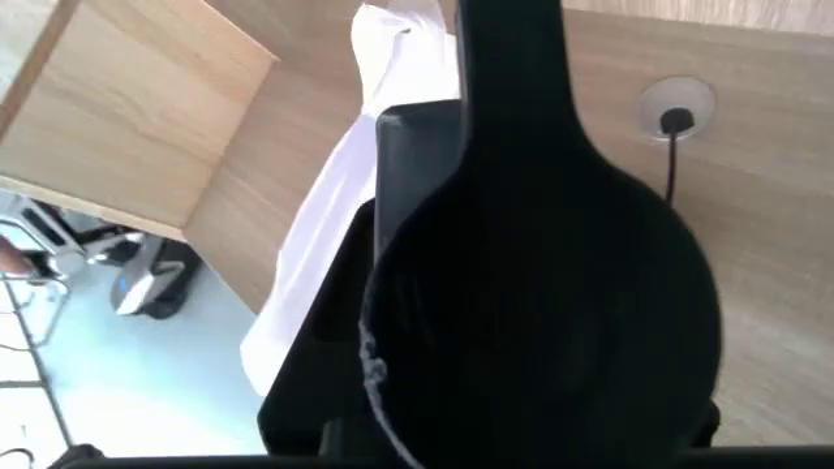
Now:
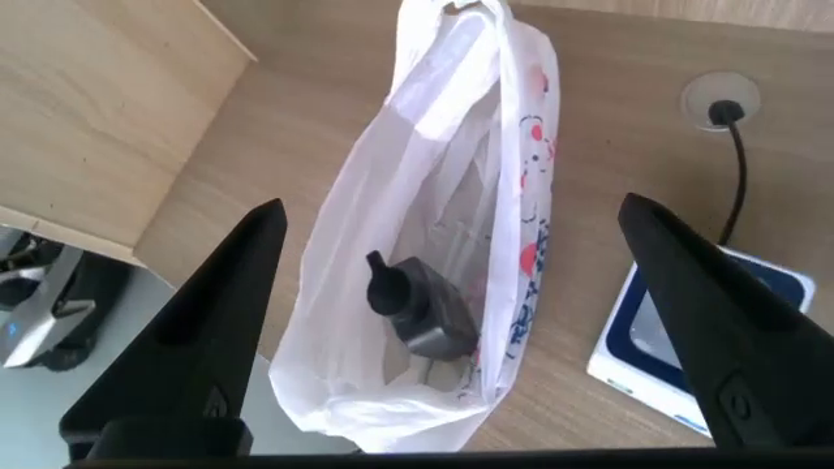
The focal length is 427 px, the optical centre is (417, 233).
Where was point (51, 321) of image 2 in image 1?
[150, 278]
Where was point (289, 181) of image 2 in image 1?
[299, 177]
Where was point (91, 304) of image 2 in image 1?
[180, 265]
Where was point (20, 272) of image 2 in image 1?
[126, 236]
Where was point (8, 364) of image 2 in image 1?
[120, 311]
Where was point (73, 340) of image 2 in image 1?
[167, 295]
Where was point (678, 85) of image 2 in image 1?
[637, 90]
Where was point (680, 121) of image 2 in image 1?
[632, 129]
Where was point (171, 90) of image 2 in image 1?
[204, 95]
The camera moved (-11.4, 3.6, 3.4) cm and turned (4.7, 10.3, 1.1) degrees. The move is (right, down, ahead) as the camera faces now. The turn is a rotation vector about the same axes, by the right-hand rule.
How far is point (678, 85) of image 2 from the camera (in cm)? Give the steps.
Same point in image 1: (637, 90)
Lens distortion: small
Without the rotation = (637, 90) rotated by (-4.7, -10.3, -1.1) degrees = (541, 133)
Parallax in x = 541 - 678 = -137 px
Pixels from centre = 541 - 417 = 124 px
Depth = (focal length * move right - pixels from centre * move ahead) / parallax = (427 * (-11.4) - 124 * 3.4) / (-137) = (-4867.8 - 421.6) / (-137) = -5289.4 / (-137) = 38.6 cm
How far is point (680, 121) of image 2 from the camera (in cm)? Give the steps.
Same point in image 1: (632, 129)
Lens distortion: small
Without the rotation = (632, 129) rotated by (-4.7, -10.3, -1.1) degrees = (539, 168)
Parallax in x = 539 - 680 = -141 px
Pixels from centre = 539 - 417 = 122 px
Depth = (focal length * move right - pixels from centre * move ahead) / parallax = (427 * (-11.4) - 122 * 3.4) / (-141) = (-4867.8 - 414.8) / (-141) = -5282.6 / (-141) = 37.5 cm
